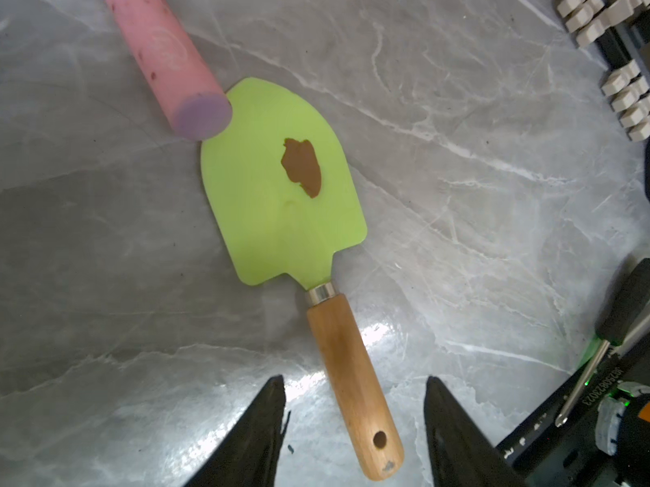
Within the frame, could more equal-width items be lined up side by side to the right of the pink handle than to its left?
=> yes
Sideways bump of the pink handle with the gripper: trailing edge is left or right, camera view?
=> right
